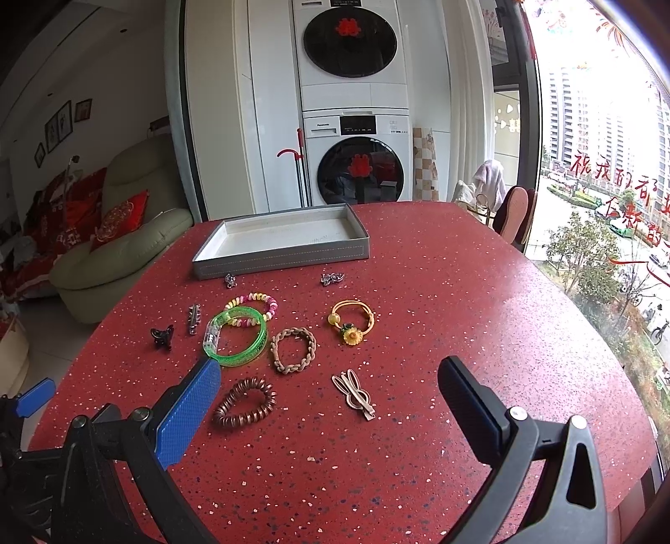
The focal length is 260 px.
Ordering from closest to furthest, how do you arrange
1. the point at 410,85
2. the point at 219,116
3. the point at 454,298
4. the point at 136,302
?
the point at 454,298 → the point at 136,302 → the point at 219,116 → the point at 410,85

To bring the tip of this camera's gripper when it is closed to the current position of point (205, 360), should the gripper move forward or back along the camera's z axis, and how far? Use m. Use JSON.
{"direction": "back", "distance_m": 0.028}

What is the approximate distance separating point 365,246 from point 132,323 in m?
0.395

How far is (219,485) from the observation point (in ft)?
0.459

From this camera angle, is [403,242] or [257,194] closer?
[403,242]

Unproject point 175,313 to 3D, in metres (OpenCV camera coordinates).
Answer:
(-0.225, 0.040, 0.330)

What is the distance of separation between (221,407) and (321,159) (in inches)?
54.53

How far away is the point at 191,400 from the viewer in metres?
0.079

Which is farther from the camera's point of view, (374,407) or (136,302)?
(136,302)

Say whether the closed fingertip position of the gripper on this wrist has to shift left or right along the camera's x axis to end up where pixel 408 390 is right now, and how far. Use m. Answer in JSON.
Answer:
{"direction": "right", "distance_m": 0.070}

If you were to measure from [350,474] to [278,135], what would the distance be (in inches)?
59.92

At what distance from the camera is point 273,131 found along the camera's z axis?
4.097 feet

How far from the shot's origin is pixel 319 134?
1.233 metres

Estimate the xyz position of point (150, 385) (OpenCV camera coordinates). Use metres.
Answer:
(-0.198, 0.110, 0.222)

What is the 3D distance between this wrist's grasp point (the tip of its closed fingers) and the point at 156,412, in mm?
88

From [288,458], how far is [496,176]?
113.1cm

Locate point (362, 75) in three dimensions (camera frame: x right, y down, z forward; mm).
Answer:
(184, -1128, 1029)

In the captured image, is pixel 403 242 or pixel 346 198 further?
pixel 346 198

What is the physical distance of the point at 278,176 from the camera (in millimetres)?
1404

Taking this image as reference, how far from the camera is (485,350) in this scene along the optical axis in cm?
23.0

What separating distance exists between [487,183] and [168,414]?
1.146 metres

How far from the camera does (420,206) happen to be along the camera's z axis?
641mm

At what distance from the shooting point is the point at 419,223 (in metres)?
0.535

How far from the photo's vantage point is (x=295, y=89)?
43.74 inches

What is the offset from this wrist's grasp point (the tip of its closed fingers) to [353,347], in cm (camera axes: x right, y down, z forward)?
(2.5, 2.7, 12.9)

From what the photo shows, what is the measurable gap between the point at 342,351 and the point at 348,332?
20 millimetres

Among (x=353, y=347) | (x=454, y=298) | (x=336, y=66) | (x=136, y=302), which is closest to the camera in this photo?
(x=353, y=347)
